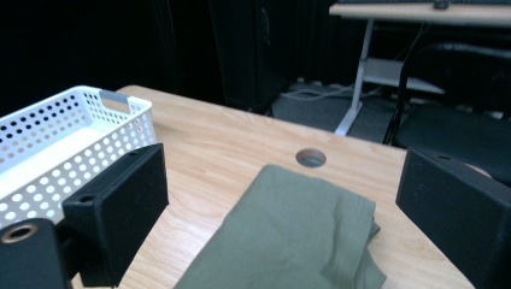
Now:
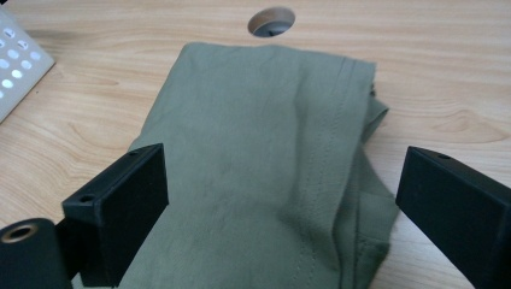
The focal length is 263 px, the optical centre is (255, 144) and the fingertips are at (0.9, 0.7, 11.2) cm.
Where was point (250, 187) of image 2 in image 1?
[305, 254]
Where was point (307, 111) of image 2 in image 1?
[341, 219]
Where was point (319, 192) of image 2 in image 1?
[347, 261]
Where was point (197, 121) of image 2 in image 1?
[275, 211]
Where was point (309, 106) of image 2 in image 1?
[341, 217]
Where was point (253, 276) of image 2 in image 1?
out of view
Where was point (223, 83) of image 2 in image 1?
[292, 193]
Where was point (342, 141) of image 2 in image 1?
[359, 238]
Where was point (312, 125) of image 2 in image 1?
[343, 227]
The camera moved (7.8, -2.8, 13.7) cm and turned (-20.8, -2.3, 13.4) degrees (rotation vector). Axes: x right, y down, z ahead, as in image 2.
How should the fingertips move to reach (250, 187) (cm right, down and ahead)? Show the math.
In image 1: (305, 254)
Lens distortion: small
With the camera's turn undone = (305, 254) rotated by (20.8, 2.3, -13.4) degrees = (324, 139)
Parallax in x = 324 - 250 = 74 px
Pixels from centre = 324 - 255 = 69 px
Depth = (focal length * move right - pixels from centre * move ahead) / parallax = (263 * 7.8 - 69 * 13.7) / 74 = (2051.4 - 945.3) / 74 = 1106.1 / 74 = 14.9 cm
Right of the camera = (x - centre x) * depth / focal length = (250 - 255) * 14.9 / 263 = -0.3 cm
Down from the camera = (y - centre y) * depth / focal length = (187 - 144) * 14.9 / 263 = 2.4 cm
From the fingertips = (right, down, depth) - fingertips = (-0.3, 2.4, 14.9) - (0.9, 0.7, 11.2) = (-1.2, 1.7, 3.7) cm
Would closing now pinch that exact spot? no
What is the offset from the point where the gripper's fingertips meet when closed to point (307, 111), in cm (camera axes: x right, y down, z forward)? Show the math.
In image 1: (341, 219)
Lens distortion: small
With the camera's turn undone = (341, 219) rotated by (20.8, 2.3, -13.4) degrees = (355, 100)
Parallax in x = 355 - 307 = 48 px
Pixels from centre = 355 - 255 = 100 px
Depth = (focal length * move right - pixels from centre * move ahead) / parallax = (263 * 7.8 - 100 * 13.7) / 48 = (2051.4 - 1370) / 48 = 681.4 / 48 = 14.2 cm
Right of the camera = (x - centre x) * depth / focal length = (307 - 255) * 14.2 / 263 = 2.8 cm
Down from the camera = (y - centre y) * depth / focal length = (111 - 144) * 14.2 / 263 = -1.8 cm
From the fingertips = (right, down, depth) - fingertips = (2.8, -1.8, 14.2) - (0.9, 0.7, 11.2) = (1.9, -2.5, 3.0) cm
Would closing now pinch that exact spot? no
